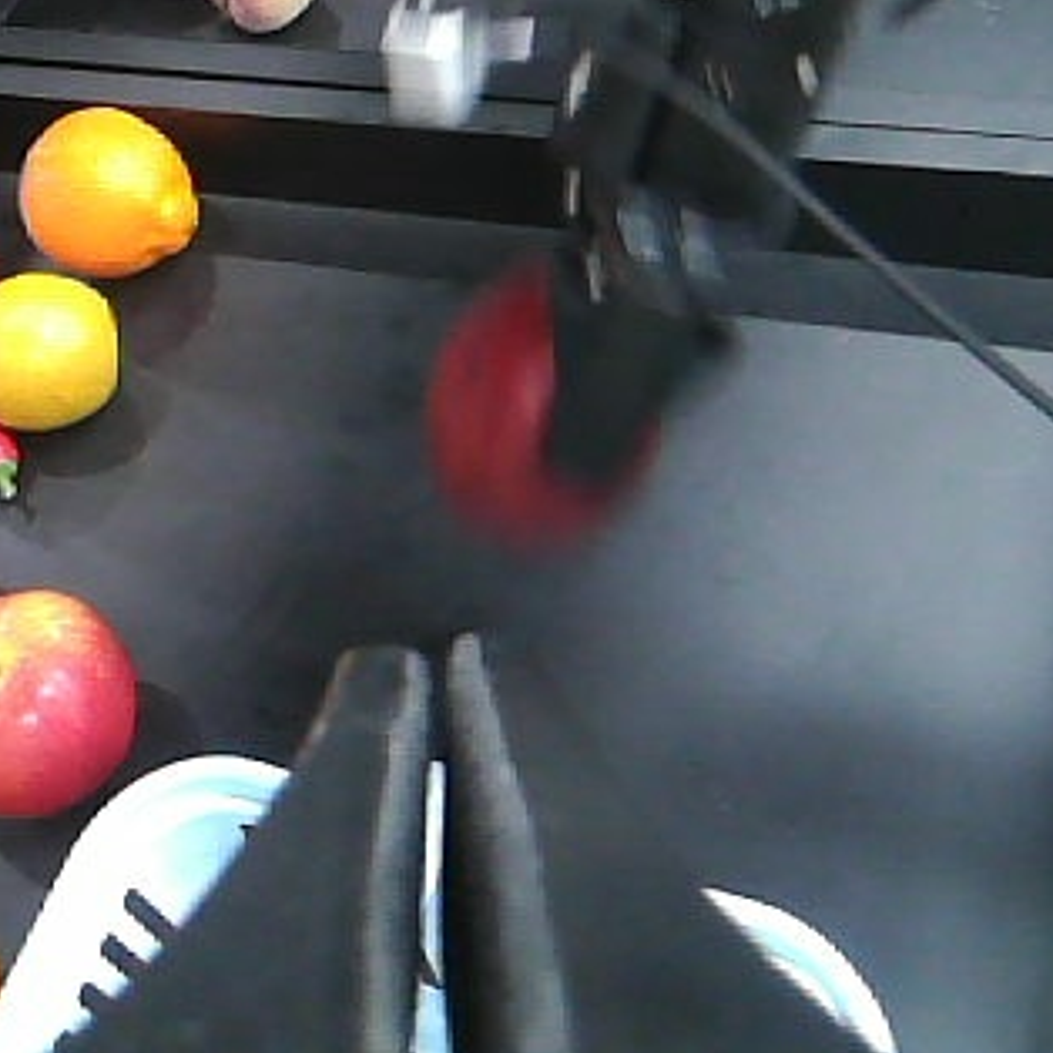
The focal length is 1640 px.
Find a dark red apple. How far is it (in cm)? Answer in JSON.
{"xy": [491, 387], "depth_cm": 49.5}
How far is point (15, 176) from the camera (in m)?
1.024
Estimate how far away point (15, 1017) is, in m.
0.543
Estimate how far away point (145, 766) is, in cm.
74.3
